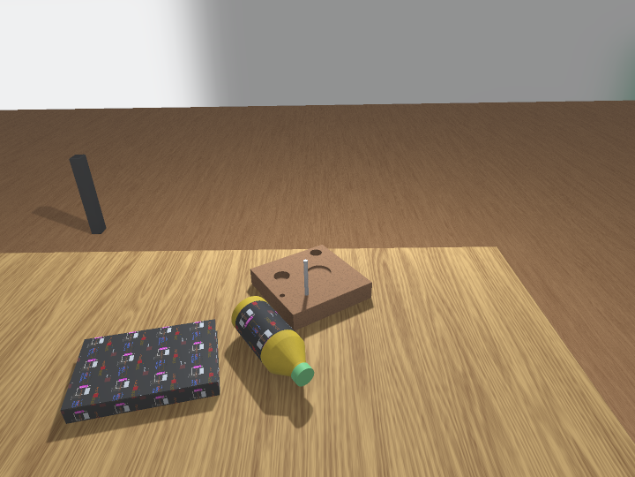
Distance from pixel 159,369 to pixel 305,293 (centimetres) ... 26.3
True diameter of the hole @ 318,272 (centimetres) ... 4.7
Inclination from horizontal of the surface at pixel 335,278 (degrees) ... 1
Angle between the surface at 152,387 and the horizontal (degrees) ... 0
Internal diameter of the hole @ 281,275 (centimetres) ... 3.0
